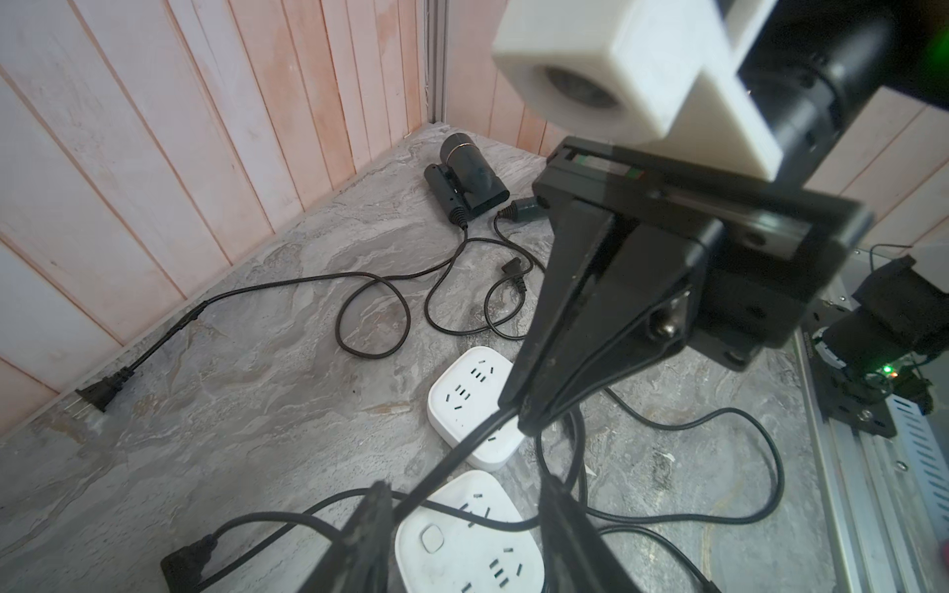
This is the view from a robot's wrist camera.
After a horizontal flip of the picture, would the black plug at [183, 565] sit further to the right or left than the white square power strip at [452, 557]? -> right
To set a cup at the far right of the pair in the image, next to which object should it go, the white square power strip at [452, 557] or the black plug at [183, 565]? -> the white square power strip
